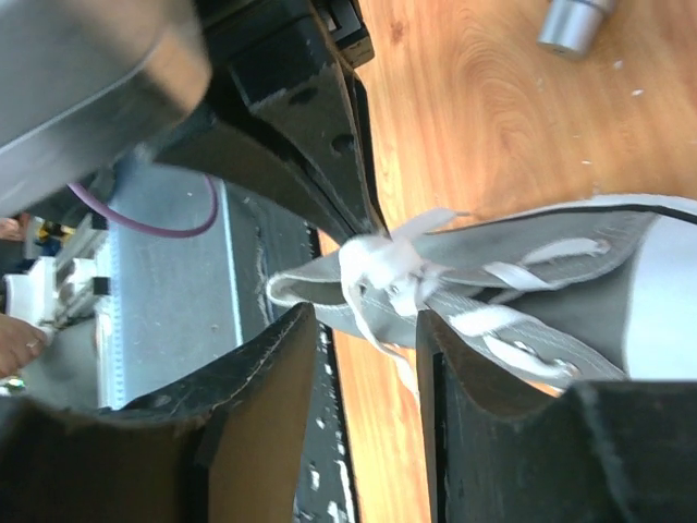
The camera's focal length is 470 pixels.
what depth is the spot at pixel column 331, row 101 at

11.9 cm

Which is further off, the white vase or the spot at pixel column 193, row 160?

Not in frame

